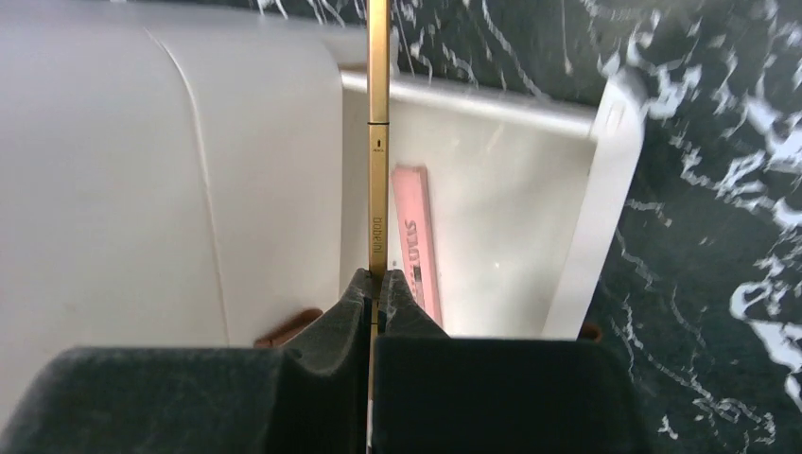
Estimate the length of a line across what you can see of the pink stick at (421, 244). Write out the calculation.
True size ≈ 2.2 cm
Edges: (401, 246), (432, 243)
Size in pixels = √((432 − 401)² + (246 − 243)²) = 31 px
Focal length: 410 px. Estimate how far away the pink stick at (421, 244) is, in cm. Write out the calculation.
Depth = focal length × true size / size in pixels = 410 × 2.2 / 31 = 29.1 cm
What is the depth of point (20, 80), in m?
0.118
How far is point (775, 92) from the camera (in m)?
0.170
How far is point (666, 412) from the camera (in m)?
0.246
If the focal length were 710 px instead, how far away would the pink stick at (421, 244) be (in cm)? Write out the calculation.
Depth = focal length × true size / size in pixels = 710 × 2.2 / 31 = 50.4 cm
